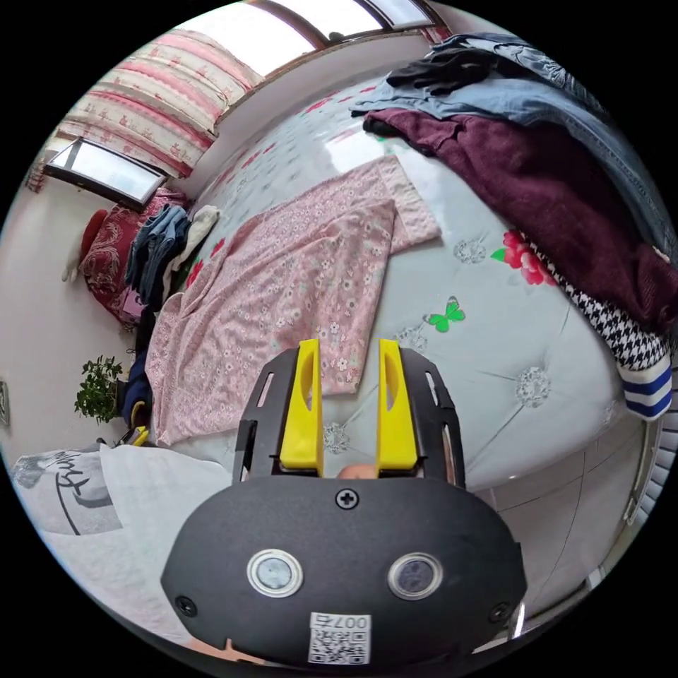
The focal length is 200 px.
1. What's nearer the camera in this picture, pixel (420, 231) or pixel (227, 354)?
Looks like pixel (420, 231).
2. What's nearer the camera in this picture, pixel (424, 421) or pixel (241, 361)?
Looks like pixel (424, 421).
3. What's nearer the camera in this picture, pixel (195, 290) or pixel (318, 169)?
Looks like pixel (318, 169).
